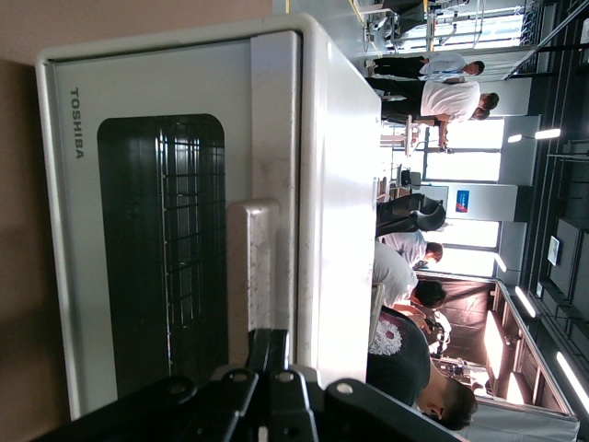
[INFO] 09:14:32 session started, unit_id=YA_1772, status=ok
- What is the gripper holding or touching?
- Its tips are at the handle of the white appliance, but it's unclear whether they are gripping it.
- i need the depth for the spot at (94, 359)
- The camera sees the spot at (94, 359) at a depth of 24 centimetres.
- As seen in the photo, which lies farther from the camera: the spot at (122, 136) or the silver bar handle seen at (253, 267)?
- Comparing how far the spot at (122, 136) and the silver bar handle seen at (253, 267) are from the camera, the farther is the spot at (122, 136).
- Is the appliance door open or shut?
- It looks shut.
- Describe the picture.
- A sideways view shows a black gripper in front of a white Toshiba oven-like appliance, with several people in a bright, industrial-looking room behind it.
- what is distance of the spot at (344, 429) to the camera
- The distance between the camera and the spot at (344, 429) comes out to 10 centimetres.
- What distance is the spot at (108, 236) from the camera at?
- In this image, the depth of the spot at (108, 236) is roughly 23 centimetres.
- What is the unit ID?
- YA_1772
